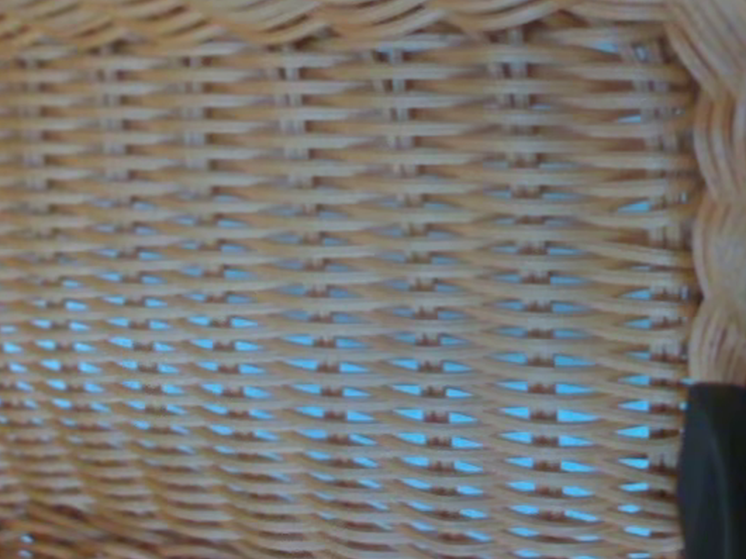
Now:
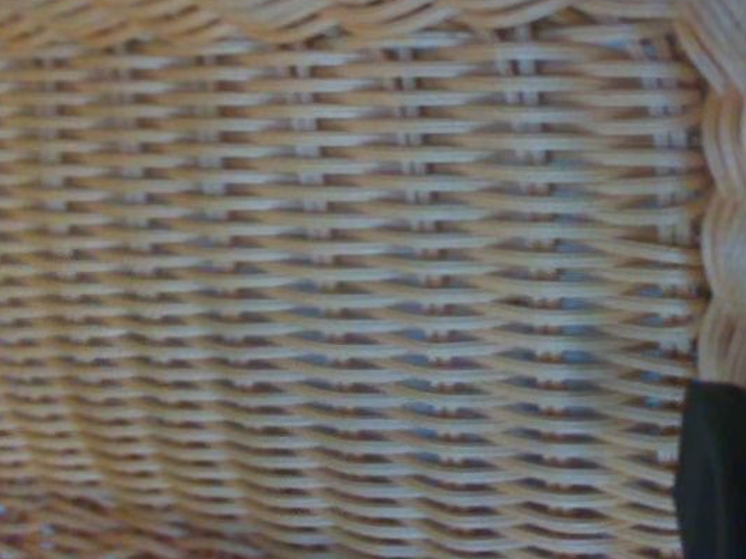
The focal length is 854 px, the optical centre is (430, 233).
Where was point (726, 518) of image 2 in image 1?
on the gripper
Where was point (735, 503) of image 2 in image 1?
on the gripper
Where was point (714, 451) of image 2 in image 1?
on the gripper
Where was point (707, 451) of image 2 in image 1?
on the gripper
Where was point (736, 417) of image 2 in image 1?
on the gripper
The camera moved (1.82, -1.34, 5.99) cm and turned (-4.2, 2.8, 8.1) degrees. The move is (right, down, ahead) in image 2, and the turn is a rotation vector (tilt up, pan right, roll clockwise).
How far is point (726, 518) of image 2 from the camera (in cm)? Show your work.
In image 1: it moves with the camera, so can't triangulate
Estimated depth ≈ 9.3 cm
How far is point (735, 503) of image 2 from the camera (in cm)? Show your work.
In image 1: it moves with the camera, so can't triangulate
Estimated depth ≈ 9.3 cm
